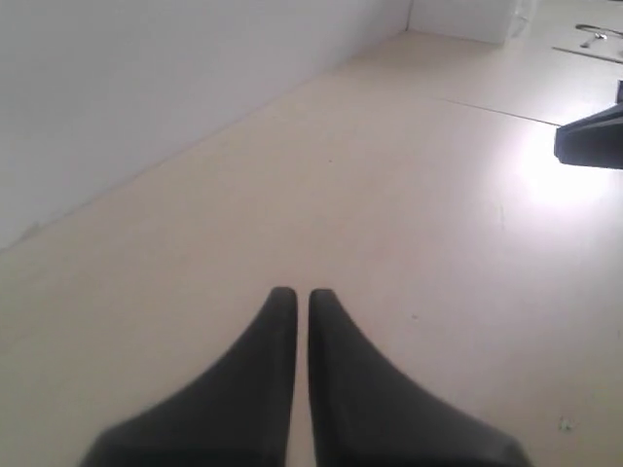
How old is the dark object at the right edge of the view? I can't tell its age from the photo.
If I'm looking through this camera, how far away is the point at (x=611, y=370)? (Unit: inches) about 14 in
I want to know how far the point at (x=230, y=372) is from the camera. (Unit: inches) about 3 in
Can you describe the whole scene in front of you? I see a mostly bare, pale beige surface with a bright reflection on the right and a light grey-white area along the upper left. Two dark gripper fingers point in from the bottom, and a dark pointed object pokes in from the right edge. A few small specks lie on the surface, and there are some blurry pale items near the top right.
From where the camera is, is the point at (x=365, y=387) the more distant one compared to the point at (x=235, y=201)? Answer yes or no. no
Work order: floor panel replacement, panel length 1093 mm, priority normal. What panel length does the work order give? 1093 mm
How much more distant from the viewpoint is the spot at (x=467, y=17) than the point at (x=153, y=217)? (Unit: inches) about 24 in
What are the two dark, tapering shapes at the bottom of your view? The fingers of the gripper.
